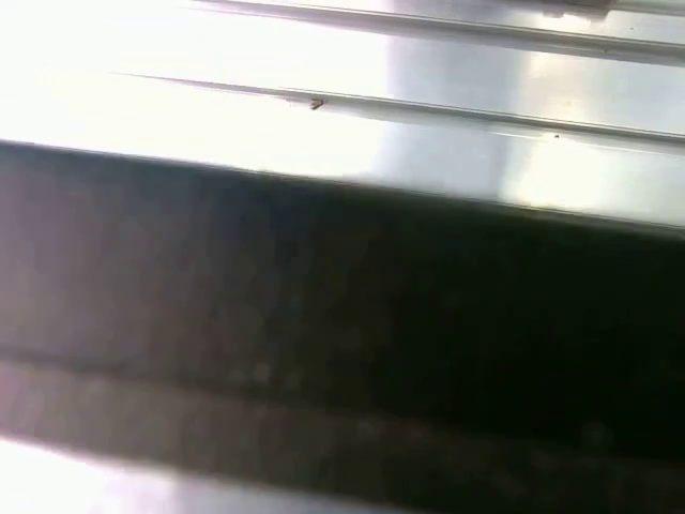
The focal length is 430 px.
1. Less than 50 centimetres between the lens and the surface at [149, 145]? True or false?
True.
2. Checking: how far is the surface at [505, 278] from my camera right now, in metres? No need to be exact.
About 0.19 metres from the camera.
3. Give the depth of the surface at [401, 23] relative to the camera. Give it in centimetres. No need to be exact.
Somewhere near 19 centimetres.
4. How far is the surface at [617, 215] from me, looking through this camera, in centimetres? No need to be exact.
19 centimetres or so.
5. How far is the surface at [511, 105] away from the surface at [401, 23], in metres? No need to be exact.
It's about 0.06 metres.
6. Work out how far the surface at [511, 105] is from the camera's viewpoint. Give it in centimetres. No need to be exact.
It's roughly 19 centimetres from the lens.
